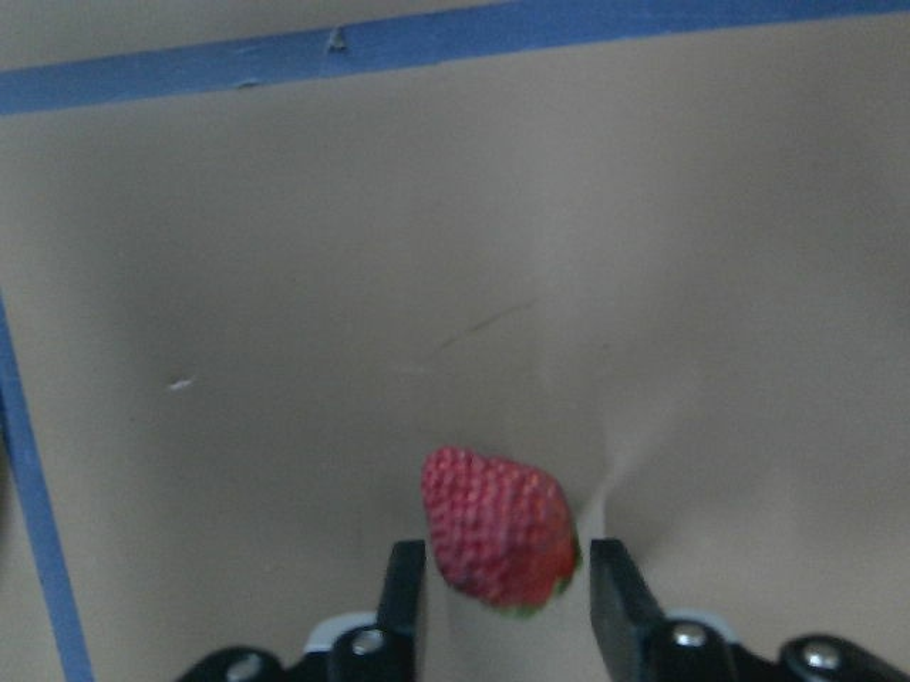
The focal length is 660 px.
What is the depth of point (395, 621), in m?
0.121
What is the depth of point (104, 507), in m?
0.179
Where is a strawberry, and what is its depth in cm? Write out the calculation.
Pixel: (504, 539)
Opposite edges: (489, 458), (517, 611)
Size in pixels = √((517 - 489)² + (611 - 458)²) = 156 px
Physical size ≈ 3.3 cm
Depth = focal length · physical size / size in pixels = 660 · 3.3 / 156 = 14.0 cm
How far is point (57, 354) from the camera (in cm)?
16.9
